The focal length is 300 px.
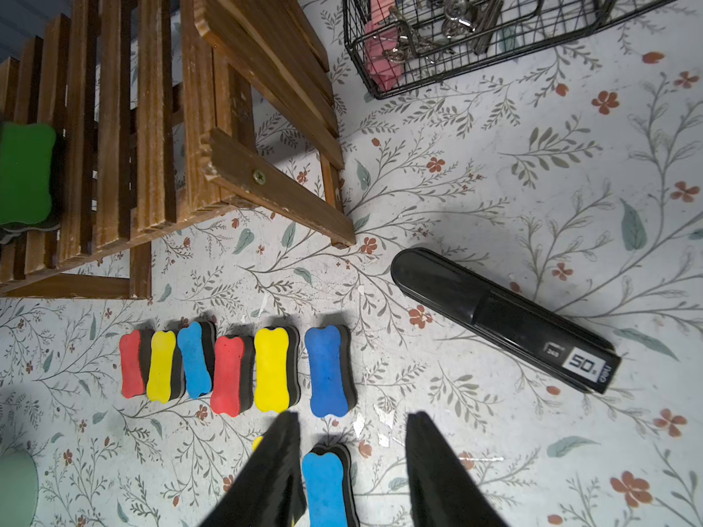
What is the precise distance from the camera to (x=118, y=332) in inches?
15.67

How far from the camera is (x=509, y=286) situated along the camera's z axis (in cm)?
23.1

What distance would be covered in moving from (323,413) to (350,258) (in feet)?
0.425

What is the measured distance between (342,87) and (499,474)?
0.353 m

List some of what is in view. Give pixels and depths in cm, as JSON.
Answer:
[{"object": "blue floor eraser", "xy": [325, 483], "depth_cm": 24.8}, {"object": "black stapler", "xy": [503, 319], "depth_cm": 18.6}]

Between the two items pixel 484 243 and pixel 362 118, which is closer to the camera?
pixel 484 243

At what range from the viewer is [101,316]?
0.417 m

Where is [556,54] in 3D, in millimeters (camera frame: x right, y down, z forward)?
(168, -160, 238)

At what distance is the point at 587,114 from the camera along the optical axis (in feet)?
0.735

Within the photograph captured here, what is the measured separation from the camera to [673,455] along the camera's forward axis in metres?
0.185

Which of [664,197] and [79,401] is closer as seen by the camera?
[664,197]

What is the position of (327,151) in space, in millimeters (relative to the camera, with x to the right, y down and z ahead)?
(-22, -95, 268)

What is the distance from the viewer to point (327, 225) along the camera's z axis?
230 millimetres

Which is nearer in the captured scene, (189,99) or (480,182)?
(189,99)

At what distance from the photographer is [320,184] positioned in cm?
30.7

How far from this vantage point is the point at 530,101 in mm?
241

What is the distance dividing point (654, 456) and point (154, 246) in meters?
0.516

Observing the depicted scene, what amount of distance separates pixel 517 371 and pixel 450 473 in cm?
18.8
